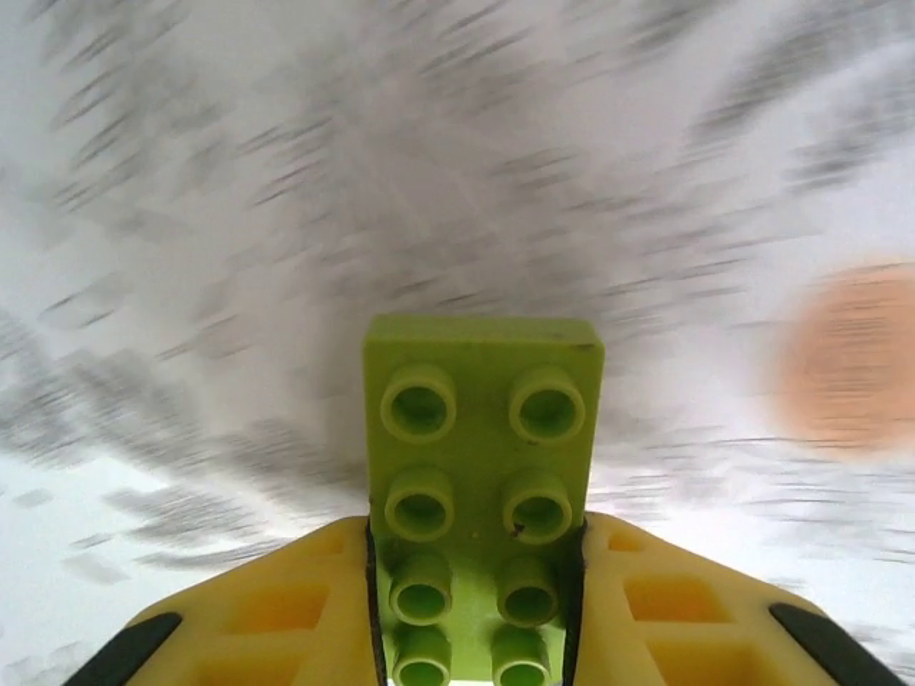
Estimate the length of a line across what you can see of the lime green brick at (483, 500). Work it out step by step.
Real span ≈ 3.1 cm
Opposite edges: (371, 500), (584, 500)
Apparent span = 584 − 371 = 213 px
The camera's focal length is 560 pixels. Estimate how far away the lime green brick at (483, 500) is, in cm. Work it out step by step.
Distance from the camera = focal length × real span ÷ apparent span = 560 × 3.1 ÷ 213 = 8.2 cm
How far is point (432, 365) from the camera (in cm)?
7.4
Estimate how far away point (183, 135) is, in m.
0.09
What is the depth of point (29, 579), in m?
0.10
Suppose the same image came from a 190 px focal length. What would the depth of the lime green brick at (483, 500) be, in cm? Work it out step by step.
Distance from the camera = focal length × real span ÷ apparent span = 190 × 3.1 ÷ 213 = 2.8 cm
